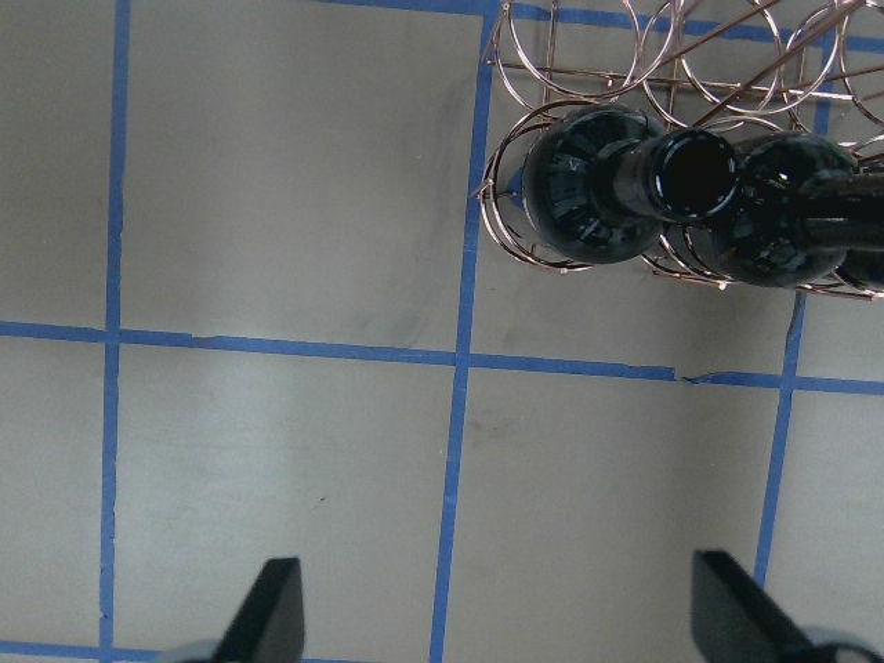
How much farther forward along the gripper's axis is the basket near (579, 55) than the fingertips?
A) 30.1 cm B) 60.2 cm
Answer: A
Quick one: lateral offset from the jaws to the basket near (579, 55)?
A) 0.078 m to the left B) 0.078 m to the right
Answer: B
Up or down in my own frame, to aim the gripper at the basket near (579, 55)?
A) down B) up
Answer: B
